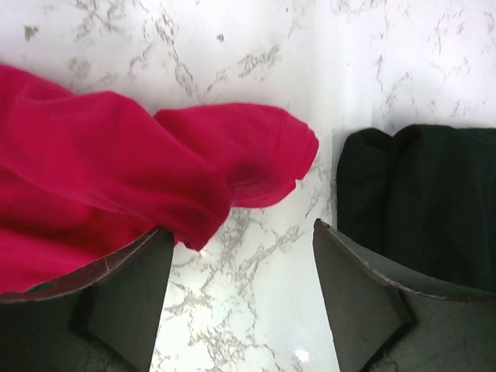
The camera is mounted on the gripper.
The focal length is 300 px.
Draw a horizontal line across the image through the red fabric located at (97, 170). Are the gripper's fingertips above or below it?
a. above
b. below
b
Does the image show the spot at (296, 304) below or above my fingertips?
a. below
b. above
a
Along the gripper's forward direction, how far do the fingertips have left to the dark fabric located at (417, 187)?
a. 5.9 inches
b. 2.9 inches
b
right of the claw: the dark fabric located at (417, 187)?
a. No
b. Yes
b
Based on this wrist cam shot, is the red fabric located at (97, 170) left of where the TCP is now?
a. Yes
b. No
a
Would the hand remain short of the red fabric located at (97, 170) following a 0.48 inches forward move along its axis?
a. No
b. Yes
b
